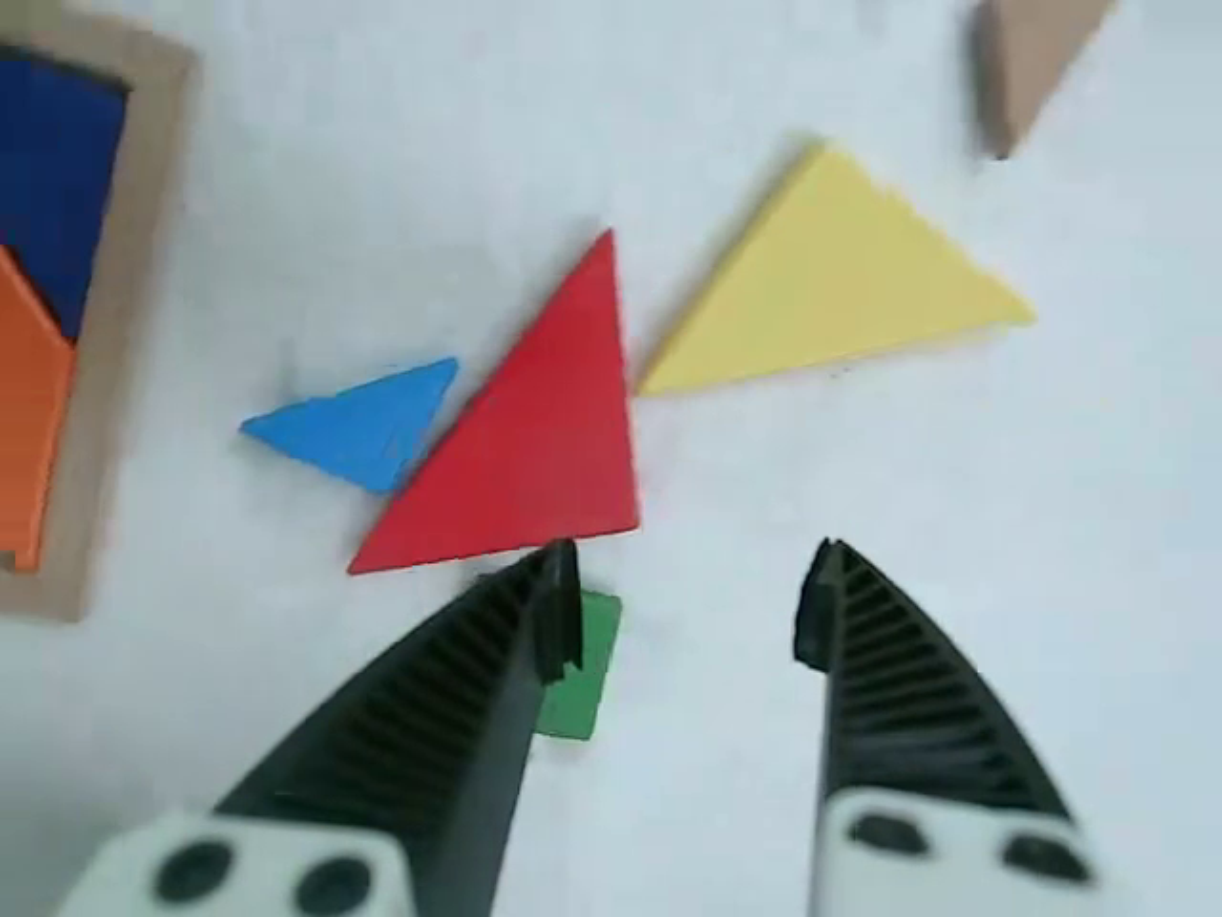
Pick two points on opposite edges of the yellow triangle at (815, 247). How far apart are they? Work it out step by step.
Physical span ≈ 4.4 cm
Endpoints: (799, 166), (838, 360)
Apparent span = √((838 - 799)² + (360 - 166)²) = 198 px
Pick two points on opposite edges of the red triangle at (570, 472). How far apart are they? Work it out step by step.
Physical span ≈ 4.7 cm
Endpoints: (474, 397), (636, 524)
Apparent span = √((636 - 474)² + (524 - 397)²) = 206 px
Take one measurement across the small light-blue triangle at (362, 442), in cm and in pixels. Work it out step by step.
Physical span ≈ 2.3 cm
Endpoints: (347, 390), (377, 492)
Apparent span = √((377 - 347)² + (492 - 390)²) = 106 px
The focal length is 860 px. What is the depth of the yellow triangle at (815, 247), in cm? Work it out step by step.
Distance from the camera = focal length × physical span / apparent span = 860 × 4.4 / 198 = 19.1 cm
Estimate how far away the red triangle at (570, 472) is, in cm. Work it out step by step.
Distance from the camera = focal length × physical span / apparent span = 860 × 4.7 / 206 = 19.6 cm
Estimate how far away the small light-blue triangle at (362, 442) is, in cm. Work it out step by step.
Distance from the camera = focal length × physical span / apparent span = 860 × 2.3 / 106 = 18.7 cm
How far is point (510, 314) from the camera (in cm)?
19.4
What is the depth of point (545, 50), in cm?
18.3
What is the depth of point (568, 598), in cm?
12.1
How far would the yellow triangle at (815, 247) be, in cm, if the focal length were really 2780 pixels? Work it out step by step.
Distance from the camera = focal length × physical span / apparent span = 2780 × 4.4 / 198 = 61.8 cm
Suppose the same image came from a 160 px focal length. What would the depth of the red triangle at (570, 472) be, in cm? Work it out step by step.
Distance from the camera = focal length × physical span / apparent span = 160 × 4.7 / 206 = 3.7 cm
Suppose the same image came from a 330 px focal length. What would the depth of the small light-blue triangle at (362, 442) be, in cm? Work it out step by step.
Distance from the camera = focal length × physical span / apparent span = 330 × 2.3 / 106 = 7.2 cm
